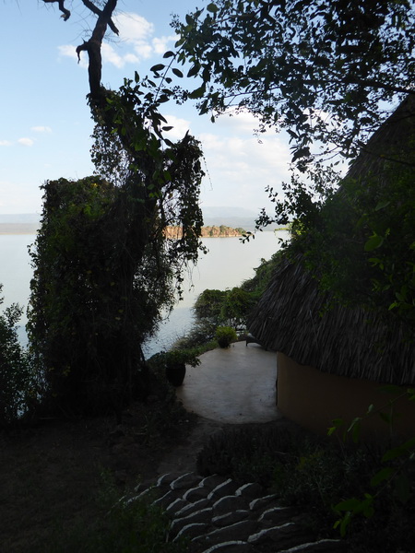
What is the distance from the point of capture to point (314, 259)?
3.24 m

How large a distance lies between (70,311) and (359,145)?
4993 millimetres

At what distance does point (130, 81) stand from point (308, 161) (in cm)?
180

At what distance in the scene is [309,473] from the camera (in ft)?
13.8

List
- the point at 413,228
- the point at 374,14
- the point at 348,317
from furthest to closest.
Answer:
the point at 348,317, the point at 374,14, the point at 413,228

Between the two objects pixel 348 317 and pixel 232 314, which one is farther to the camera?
pixel 232 314

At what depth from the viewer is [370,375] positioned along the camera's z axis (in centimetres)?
543

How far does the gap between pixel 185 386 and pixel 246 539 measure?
553 centimetres

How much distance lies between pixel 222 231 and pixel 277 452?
12.6 metres

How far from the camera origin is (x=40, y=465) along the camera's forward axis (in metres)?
6.11

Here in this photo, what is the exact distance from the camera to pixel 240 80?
3.15m

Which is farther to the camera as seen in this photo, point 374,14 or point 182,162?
point 182,162

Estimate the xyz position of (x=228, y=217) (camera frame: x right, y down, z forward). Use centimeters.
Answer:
(54, -156, 1252)

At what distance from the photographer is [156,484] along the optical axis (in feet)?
16.9

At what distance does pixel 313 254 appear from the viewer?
320 cm

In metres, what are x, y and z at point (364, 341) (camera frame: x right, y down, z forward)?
(1.84, 0.76, 5.59)

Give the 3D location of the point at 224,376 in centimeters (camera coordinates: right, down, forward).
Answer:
(34, 201, 962)

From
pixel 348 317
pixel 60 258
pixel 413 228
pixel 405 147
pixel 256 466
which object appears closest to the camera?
pixel 413 228

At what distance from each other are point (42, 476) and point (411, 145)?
543cm

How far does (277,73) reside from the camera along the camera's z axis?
2805mm

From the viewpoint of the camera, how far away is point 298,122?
10.2 feet

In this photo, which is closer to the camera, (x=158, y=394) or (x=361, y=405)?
(x=361, y=405)

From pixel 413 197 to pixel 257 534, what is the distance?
2602 millimetres
